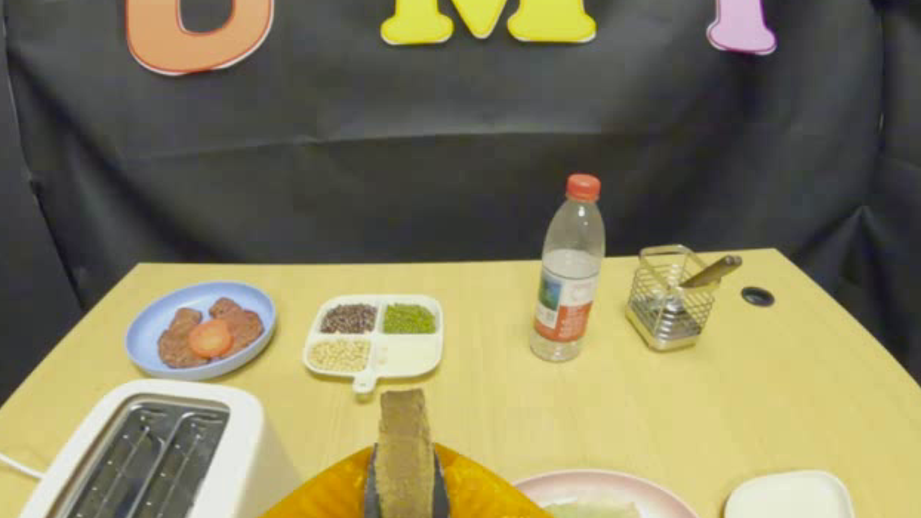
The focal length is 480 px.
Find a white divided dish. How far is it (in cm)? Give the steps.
Pixel: (402, 352)
Edge pixels: (304, 345), (441, 345)
Span in pixels = 441 - 304 = 137 px
Real span ≈ 16.3 cm
Distance = focal length * real span / span in pixels = 480 * 16.3 / 137 = 57.1 cm
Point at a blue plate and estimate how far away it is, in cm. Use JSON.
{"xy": [197, 298], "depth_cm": 61.5}
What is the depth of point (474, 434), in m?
0.429
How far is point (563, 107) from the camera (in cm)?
76.7
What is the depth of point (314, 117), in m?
0.758
